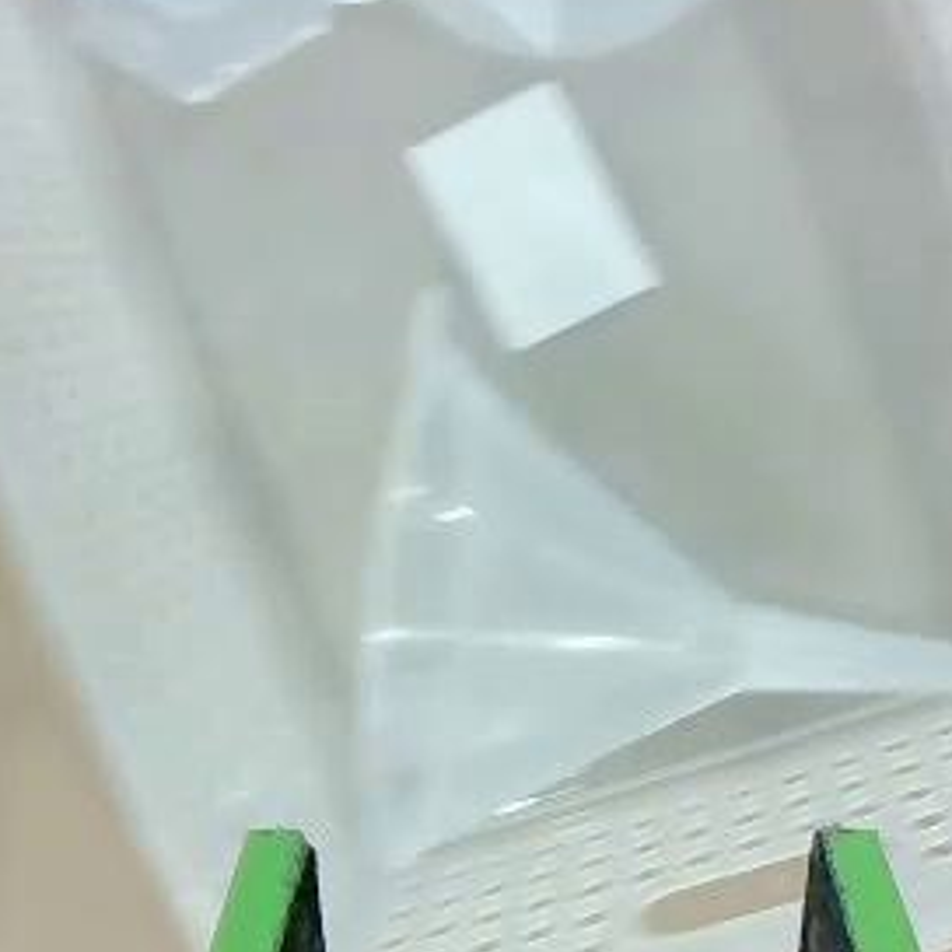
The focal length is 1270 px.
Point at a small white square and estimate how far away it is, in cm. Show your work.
Position in the image: (530, 211)
Endpoints: (476, 113), (585, 321)
Span in the image = sqrt((585 - 476)**2 + (321 - 113)**2) = 235 px
Actual span ~ 5.2 cm
Depth = focal length * actual span / span in the image = 1270 * 5.2 / 235 = 28.1 cm
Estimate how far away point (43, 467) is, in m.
0.229
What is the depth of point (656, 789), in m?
0.299
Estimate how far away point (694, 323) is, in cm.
27.5
